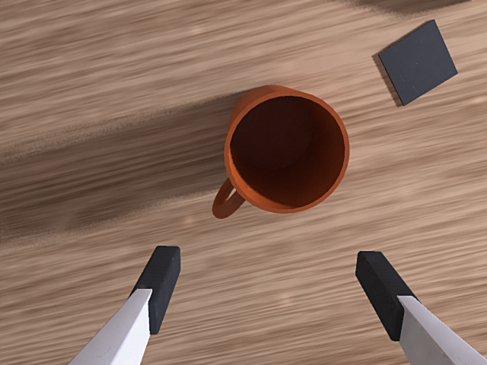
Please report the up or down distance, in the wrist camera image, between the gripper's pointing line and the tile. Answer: In the gripper's frame, the tile sits relative to its pointing line, up or down, at 8 cm up.
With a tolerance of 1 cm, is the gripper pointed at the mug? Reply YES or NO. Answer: NO
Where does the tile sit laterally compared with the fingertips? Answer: The lateral shift required before the jaws line up with the tile is 14 cm right.
